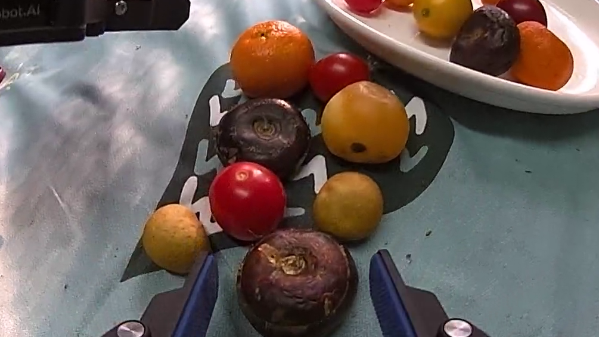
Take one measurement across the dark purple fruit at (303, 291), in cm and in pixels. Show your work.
Actual size ≈ 4.0 cm
Opposite edges: (251, 248), (340, 322)
Size in pixels = sqrt((340 - 251)^2 + (322 - 248)^2) = 116 px
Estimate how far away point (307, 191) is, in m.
0.164
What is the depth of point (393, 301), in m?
0.092
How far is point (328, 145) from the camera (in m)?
0.164
